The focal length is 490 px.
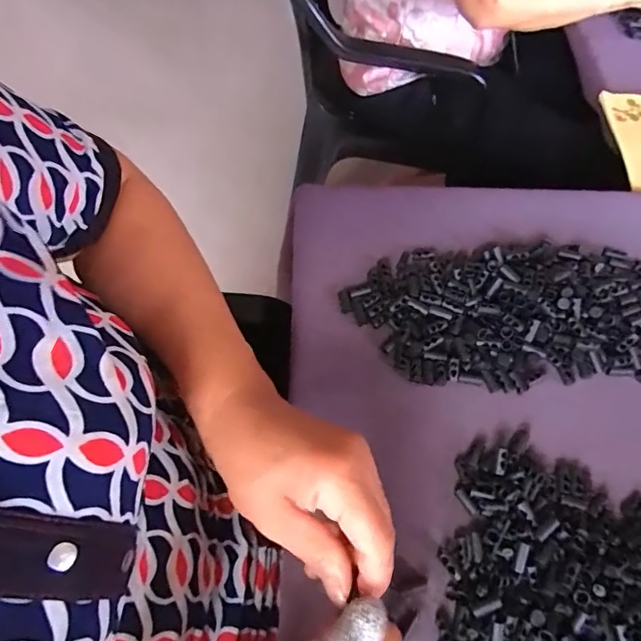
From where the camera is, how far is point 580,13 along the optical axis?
54.7 centimetres

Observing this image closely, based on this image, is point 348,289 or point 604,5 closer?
point 348,289

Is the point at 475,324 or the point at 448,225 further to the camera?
the point at 448,225

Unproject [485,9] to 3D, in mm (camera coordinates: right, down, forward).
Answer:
(183, -344, 516)

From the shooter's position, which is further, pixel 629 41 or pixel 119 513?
pixel 629 41

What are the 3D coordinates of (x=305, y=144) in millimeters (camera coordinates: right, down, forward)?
(-25, -323, 876)

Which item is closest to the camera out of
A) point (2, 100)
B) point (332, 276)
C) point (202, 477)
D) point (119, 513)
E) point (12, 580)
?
point (12, 580)

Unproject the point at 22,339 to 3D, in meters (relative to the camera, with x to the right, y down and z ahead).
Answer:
(-0.128, 0.008, 0.214)

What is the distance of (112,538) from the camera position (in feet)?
0.73

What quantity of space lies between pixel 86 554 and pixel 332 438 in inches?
4.72

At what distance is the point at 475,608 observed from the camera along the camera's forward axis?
298 millimetres

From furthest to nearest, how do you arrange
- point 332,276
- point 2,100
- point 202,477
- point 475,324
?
point 332,276 → point 475,324 → point 202,477 → point 2,100

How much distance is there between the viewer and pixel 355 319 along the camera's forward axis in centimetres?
39.4

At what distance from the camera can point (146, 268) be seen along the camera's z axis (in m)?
0.35

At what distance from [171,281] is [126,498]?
0.16 m

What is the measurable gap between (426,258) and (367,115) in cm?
49.6

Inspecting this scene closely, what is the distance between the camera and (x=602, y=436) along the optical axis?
361 millimetres

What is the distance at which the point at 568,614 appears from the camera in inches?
11.75

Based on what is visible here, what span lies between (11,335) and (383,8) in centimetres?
64.3

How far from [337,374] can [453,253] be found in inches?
5.94

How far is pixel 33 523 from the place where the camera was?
19.7 centimetres

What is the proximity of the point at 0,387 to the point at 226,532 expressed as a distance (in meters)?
0.19

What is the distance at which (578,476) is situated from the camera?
13.41 inches
